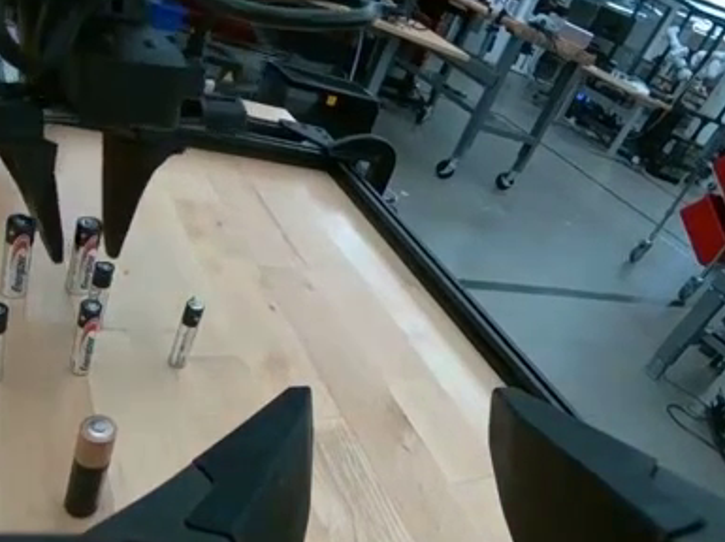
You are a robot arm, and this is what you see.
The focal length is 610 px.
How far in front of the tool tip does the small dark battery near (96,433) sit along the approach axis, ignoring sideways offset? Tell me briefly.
Around 95 mm forward.

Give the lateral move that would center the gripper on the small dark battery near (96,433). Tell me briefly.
Roughly 102 mm left.

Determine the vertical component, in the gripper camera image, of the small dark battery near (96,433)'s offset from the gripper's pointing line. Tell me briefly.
Move 67 mm down.

